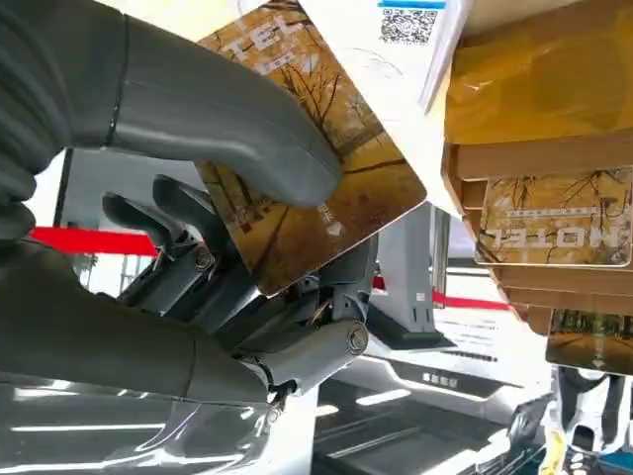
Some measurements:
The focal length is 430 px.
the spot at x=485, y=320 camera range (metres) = 7.4
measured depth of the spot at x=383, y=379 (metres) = 8.3
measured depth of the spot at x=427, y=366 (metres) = 7.9
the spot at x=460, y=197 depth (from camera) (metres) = 0.2
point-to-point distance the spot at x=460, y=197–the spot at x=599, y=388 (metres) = 1.9
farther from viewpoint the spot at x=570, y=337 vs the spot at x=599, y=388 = spot at x=599, y=388
